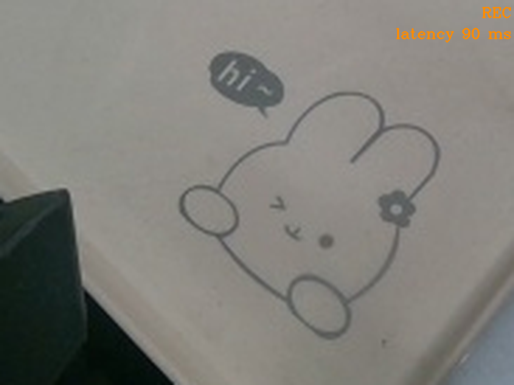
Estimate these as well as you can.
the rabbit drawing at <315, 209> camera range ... 0.191 m.
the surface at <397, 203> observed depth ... 0.186 m.
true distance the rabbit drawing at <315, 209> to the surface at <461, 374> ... 0.064 m.
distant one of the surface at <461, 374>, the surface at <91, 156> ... The surface at <91, 156>.
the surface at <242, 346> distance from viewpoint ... 0.176 m.
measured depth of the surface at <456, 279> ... 0.172 m.
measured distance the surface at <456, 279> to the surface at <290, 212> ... 0.054 m.
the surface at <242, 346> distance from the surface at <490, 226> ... 0.081 m.
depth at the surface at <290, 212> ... 0.192 m.
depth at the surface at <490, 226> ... 0.176 m.
